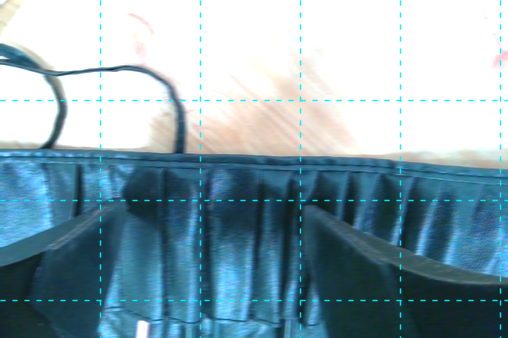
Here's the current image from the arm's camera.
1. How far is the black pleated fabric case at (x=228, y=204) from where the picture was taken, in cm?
14.5 cm
